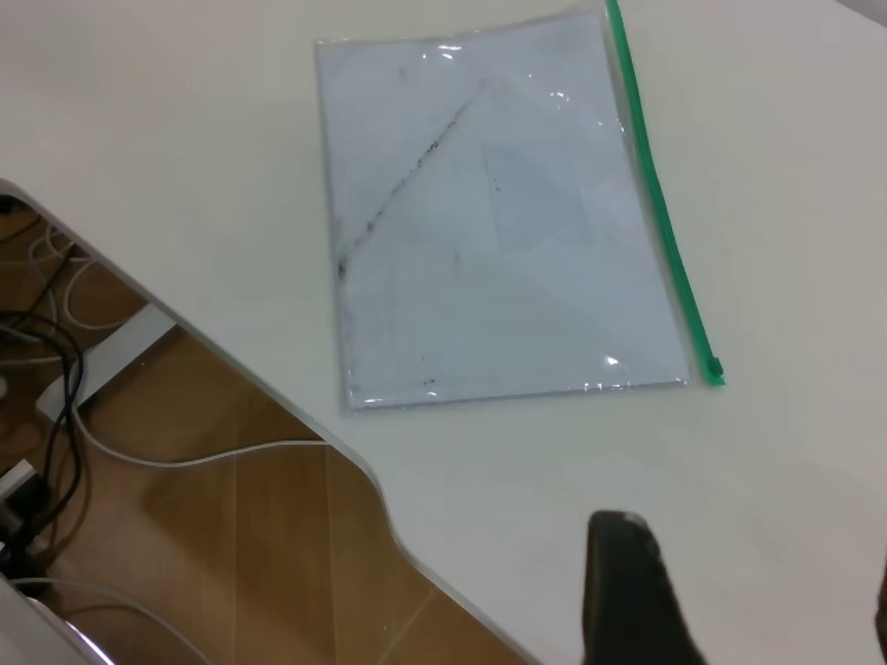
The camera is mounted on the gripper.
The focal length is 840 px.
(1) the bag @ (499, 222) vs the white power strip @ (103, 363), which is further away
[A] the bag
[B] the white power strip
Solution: B
